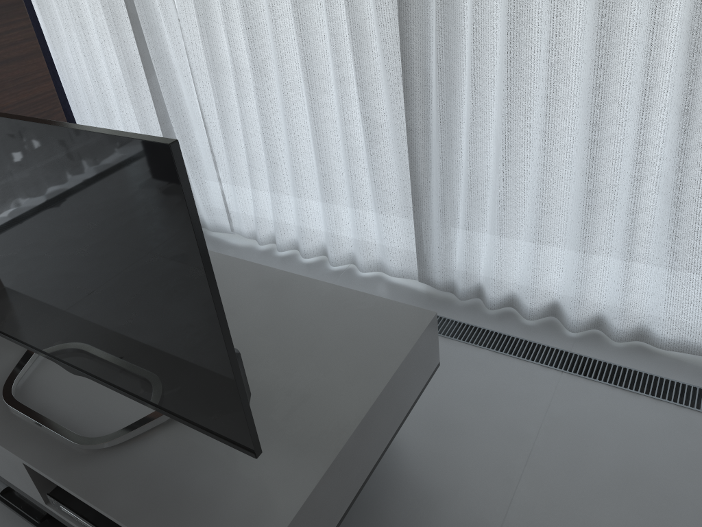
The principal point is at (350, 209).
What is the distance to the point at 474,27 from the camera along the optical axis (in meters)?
1.94

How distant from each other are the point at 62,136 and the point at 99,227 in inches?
7.2

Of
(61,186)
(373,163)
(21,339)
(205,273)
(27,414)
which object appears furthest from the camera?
(373,163)

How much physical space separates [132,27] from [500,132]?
1.79 m

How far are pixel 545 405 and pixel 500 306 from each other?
0.50 metres

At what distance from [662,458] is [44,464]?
1687 mm

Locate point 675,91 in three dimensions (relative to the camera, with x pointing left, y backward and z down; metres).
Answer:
(-0.94, -1.75, -0.34)

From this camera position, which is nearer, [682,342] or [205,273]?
[205,273]

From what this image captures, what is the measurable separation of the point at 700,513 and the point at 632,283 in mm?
723

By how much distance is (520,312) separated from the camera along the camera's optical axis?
7.87 feet

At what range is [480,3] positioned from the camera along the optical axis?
1905mm

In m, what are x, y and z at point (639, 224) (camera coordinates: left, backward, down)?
(-0.94, -1.98, 0.05)

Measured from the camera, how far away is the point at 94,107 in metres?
3.30

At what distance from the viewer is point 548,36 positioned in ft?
6.05

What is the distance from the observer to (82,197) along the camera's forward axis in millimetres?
1115

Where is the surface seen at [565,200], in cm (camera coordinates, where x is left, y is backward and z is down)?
(-75, -212, -3)

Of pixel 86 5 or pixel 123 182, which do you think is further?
pixel 86 5

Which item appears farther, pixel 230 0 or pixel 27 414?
pixel 230 0

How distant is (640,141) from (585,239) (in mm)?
394

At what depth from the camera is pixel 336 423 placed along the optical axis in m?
1.41

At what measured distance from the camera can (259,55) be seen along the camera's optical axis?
2.50 m

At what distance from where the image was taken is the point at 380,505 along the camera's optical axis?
1.77 metres

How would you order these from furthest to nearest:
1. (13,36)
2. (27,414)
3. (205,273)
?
(13,36) > (27,414) > (205,273)
